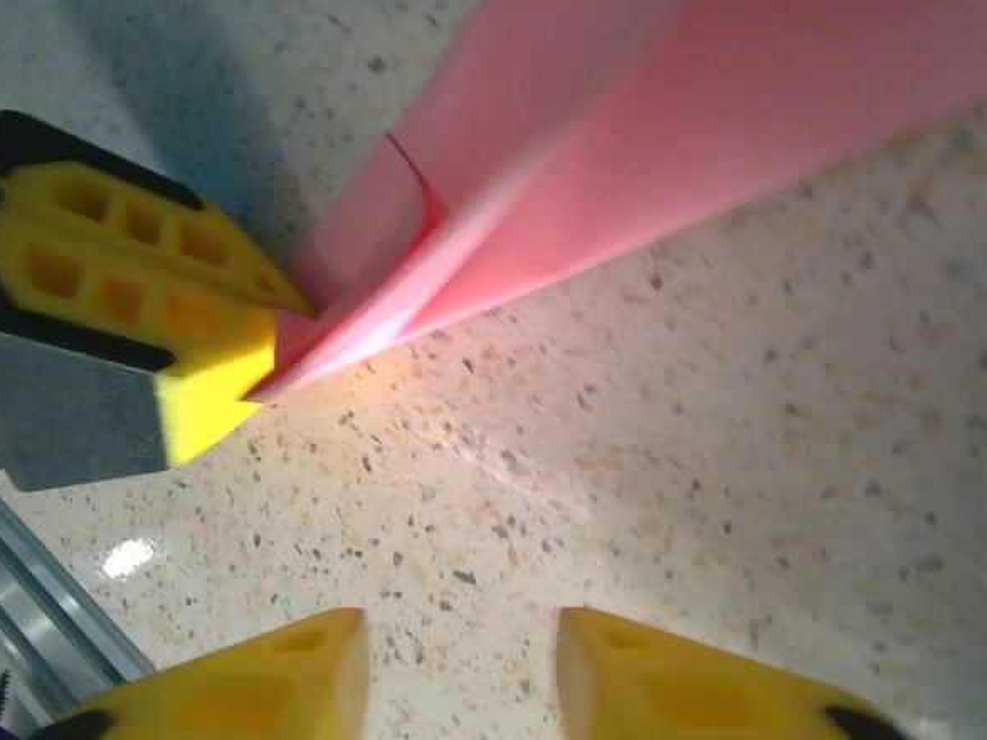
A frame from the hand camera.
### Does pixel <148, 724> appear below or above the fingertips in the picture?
below

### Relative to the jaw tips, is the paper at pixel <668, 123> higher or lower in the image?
higher

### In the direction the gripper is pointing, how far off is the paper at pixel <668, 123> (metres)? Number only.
0.049

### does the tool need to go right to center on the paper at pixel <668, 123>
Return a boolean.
true

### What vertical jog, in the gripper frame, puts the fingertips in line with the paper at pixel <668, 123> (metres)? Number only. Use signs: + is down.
-0.065

